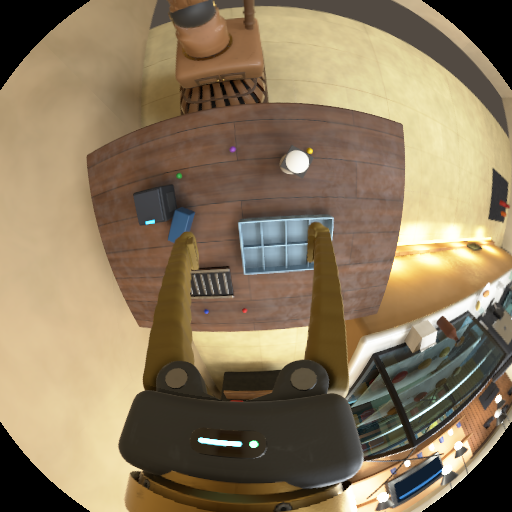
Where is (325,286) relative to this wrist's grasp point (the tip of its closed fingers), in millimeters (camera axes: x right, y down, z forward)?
(48, 39, -127)

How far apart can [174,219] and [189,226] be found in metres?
0.055

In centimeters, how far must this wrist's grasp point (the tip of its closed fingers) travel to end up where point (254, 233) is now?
32.8

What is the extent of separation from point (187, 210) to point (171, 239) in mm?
99

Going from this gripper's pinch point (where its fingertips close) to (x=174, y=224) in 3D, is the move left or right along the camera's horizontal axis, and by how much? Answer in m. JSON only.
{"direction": "left", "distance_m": 0.229}

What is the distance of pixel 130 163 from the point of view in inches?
17.88

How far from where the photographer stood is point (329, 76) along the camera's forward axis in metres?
0.877

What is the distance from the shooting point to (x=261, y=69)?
1.516ft

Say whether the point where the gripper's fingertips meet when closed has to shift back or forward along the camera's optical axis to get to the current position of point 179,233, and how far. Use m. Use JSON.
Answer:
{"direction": "forward", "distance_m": 0.267}

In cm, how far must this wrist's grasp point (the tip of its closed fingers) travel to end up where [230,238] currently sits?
34.7

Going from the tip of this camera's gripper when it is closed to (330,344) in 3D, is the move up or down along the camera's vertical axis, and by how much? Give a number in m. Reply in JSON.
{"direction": "down", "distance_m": 0.057}

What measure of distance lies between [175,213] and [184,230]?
0.056 meters

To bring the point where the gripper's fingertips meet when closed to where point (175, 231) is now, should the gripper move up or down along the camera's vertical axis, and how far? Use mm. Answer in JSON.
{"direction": "up", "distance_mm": 51}

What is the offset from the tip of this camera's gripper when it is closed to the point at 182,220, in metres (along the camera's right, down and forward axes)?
(-0.202, -0.080, 0.251)

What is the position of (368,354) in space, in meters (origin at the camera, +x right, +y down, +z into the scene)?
(0.533, 0.467, 0.668)

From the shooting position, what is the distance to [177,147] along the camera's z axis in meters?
0.447

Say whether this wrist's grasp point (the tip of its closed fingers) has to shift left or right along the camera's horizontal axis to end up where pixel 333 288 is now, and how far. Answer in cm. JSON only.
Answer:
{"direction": "right", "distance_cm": 5.2}

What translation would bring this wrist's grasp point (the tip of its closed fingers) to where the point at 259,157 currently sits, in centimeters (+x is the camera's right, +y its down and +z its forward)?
(1.5, -25.9, 23.6)

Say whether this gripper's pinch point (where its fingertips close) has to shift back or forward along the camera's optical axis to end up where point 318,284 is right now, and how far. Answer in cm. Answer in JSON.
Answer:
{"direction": "back", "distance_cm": 12.4}

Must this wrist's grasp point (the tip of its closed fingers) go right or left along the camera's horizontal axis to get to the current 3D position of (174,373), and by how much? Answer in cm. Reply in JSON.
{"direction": "left", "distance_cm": 2.5}
